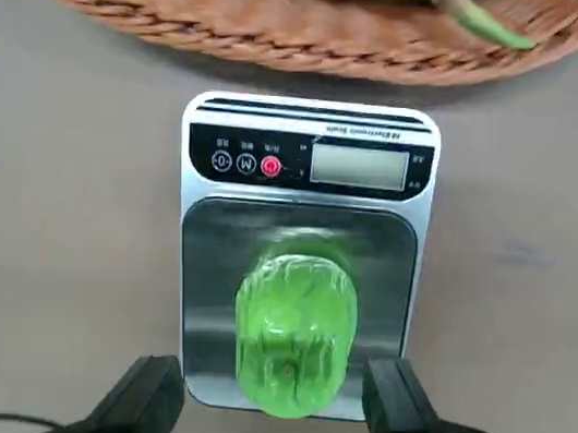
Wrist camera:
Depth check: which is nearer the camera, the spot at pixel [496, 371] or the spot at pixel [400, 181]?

The spot at pixel [400, 181].

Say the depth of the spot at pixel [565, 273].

About 0.264 meters.

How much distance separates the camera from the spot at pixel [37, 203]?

About 0.285 meters.

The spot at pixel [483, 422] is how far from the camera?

About 0.296 meters.

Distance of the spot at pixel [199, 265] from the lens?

About 0.254 meters.

